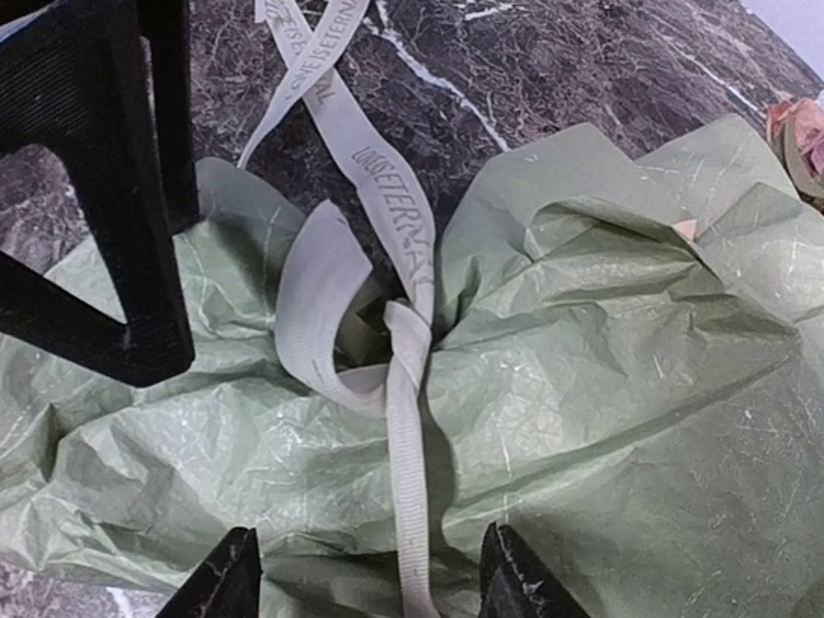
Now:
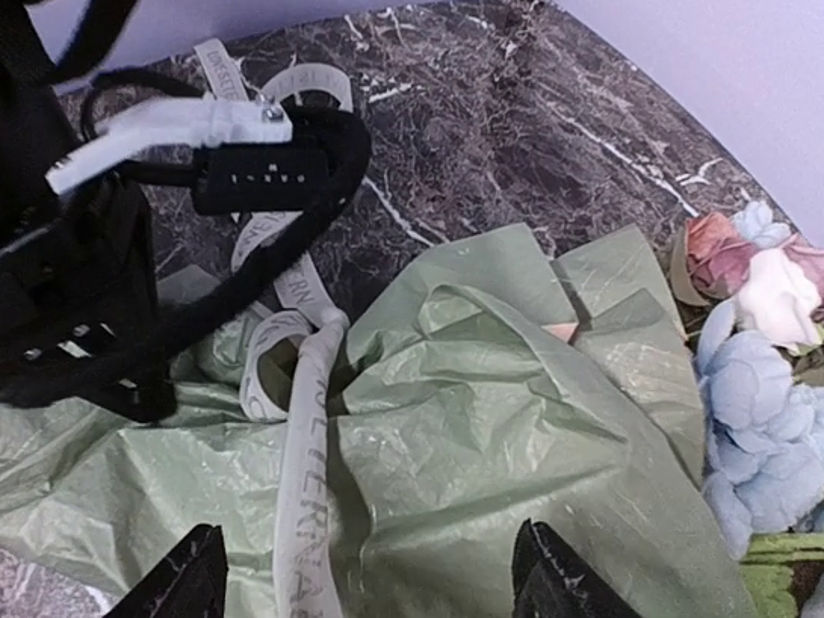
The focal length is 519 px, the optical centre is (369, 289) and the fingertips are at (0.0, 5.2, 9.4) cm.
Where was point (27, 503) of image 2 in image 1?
[18, 502]
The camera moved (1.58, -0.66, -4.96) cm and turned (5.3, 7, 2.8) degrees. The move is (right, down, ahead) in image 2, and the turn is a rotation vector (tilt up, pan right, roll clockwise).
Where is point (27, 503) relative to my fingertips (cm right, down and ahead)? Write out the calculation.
In image 1: (18, 502)
Lens distortion: too large to triangulate
Depth ~ 14.7 cm
Right of the camera ~ -12.2 cm
Down from the camera ~ 7.7 cm
From the fingertips = (right, down, depth) - fingertips = (-12.2, 7.7, 14.7) - (0.0, 5.2, 9.4) = (-12.2, 2.5, 5.3) cm
Between the fingers? no
